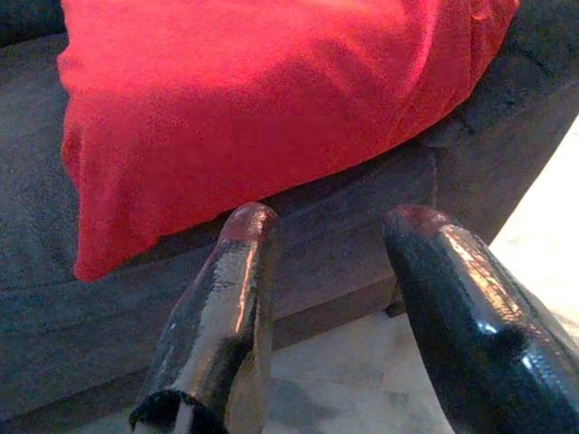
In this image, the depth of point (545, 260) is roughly 74.6 centimetres.
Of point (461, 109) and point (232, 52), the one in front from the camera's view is point (232, 52).
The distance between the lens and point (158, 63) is 22.6 centimetres.
